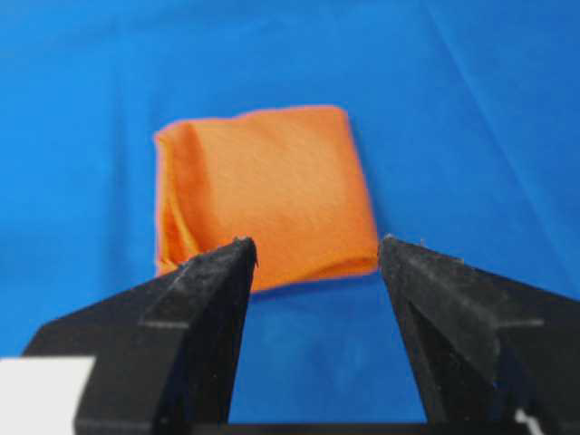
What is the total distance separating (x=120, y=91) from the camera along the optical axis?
48.3 centimetres

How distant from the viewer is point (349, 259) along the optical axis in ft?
1.20

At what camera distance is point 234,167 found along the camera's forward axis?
0.41 meters

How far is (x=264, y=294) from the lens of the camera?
36.8 cm

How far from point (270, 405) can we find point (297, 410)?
1.5 cm

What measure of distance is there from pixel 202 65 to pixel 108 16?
11.9 centimetres

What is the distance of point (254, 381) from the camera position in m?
0.34

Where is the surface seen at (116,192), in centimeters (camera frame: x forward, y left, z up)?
(42.1, 12.1, 2.4)

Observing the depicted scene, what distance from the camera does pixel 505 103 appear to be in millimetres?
448

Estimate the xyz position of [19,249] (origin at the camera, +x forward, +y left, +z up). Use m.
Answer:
(0.398, 0.181, -0.016)

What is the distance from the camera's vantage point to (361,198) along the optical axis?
39.1cm

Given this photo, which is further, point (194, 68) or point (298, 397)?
point (194, 68)

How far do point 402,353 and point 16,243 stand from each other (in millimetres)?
266

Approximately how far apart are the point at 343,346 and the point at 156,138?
0.20 meters

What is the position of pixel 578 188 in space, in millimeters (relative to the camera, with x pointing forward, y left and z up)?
(398, -198, 25)

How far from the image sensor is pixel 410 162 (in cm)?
42.0

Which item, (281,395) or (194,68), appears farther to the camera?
(194,68)

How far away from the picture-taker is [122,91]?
483 mm

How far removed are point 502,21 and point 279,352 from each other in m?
0.35

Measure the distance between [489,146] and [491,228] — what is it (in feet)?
0.24

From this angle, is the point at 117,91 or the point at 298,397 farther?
the point at 117,91
